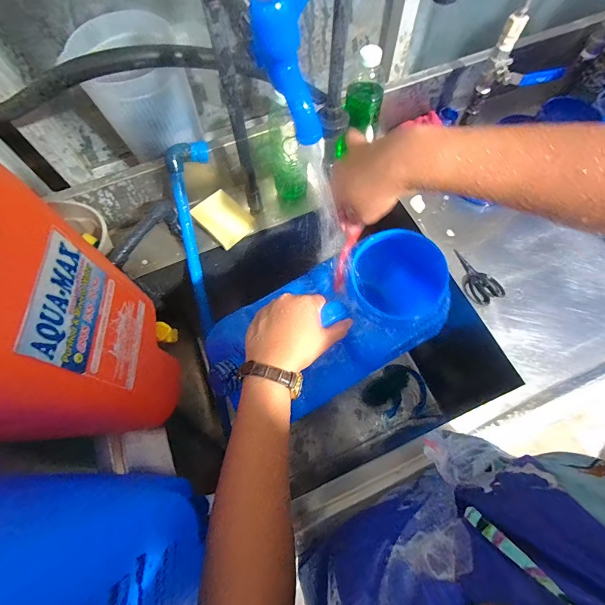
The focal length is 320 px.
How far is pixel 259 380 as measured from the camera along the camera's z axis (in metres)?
0.307

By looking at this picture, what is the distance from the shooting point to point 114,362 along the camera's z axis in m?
0.326

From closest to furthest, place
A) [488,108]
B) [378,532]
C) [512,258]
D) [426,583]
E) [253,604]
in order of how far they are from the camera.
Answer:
[426,583] < [253,604] < [378,532] < [512,258] < [488,108]

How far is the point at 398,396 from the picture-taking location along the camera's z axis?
0.812m

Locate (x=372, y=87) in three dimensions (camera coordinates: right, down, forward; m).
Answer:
(0.112, -0.342, 0.514)

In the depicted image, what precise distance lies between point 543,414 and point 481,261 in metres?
0.969

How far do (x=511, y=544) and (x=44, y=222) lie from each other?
0.386 metres

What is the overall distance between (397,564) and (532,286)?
50.6cm

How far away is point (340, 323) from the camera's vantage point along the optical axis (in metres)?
0.370

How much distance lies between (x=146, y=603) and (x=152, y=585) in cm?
1.0

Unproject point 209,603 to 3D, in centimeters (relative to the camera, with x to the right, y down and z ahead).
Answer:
(-7.1, 23.0, 24.8)

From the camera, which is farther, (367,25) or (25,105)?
(367,25)

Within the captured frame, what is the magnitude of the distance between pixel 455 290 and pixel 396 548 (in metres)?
0.423

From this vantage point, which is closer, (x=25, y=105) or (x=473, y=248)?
(x=25, y=105)

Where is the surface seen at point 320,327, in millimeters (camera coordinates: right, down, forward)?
(20, 28, 354)

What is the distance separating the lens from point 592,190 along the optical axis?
0.229m

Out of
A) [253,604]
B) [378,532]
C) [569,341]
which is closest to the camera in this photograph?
[253,604]

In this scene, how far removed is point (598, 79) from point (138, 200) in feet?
3.184

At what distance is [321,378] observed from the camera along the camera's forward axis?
42.6 cm

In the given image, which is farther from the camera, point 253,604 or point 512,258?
point 512,258

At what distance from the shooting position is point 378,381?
2.715ft

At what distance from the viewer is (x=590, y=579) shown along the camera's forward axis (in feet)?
0.556

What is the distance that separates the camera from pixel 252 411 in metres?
0.298
